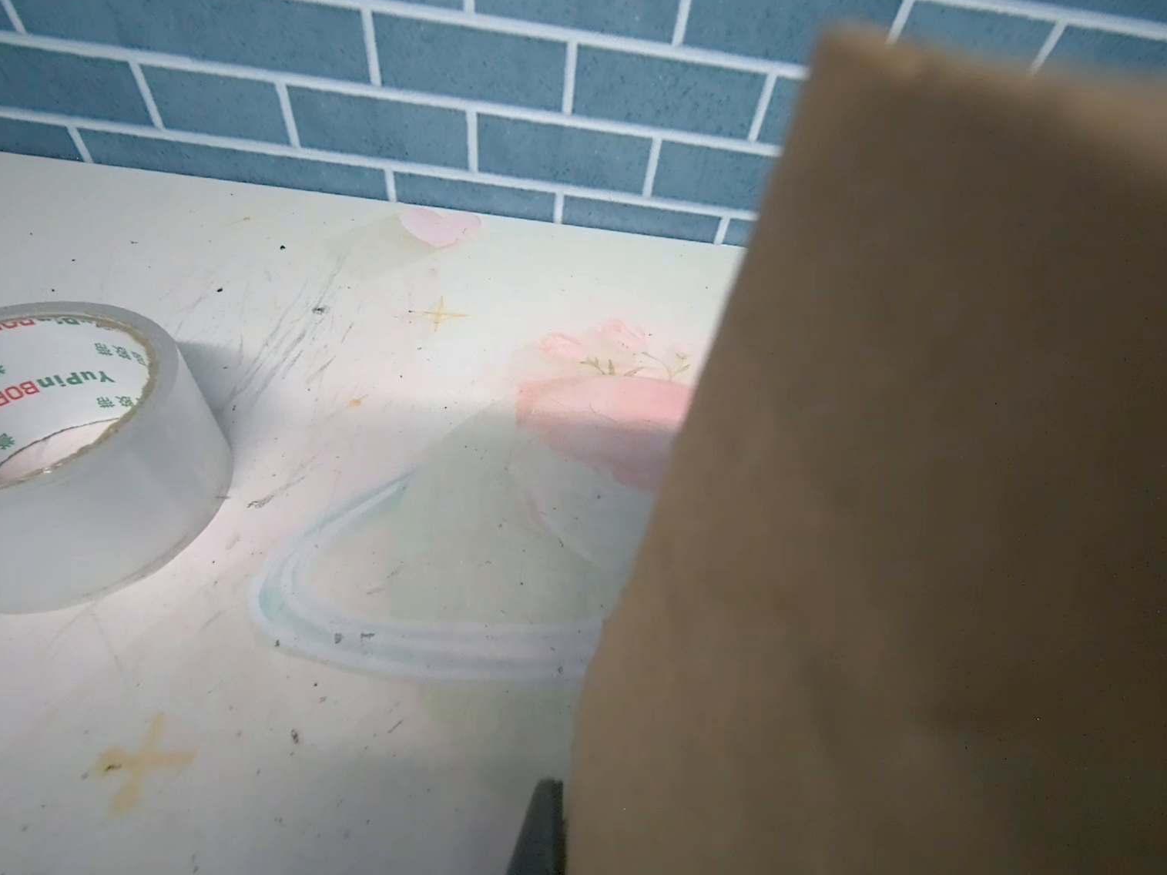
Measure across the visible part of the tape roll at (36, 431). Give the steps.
Real size ≈ 10.0 cm
Opposite edges: (40, 303), (40, 610)
Apparent size = 610 − 303 = 307 px
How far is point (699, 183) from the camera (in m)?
0.378
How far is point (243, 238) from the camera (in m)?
0.310
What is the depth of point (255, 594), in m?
0.177
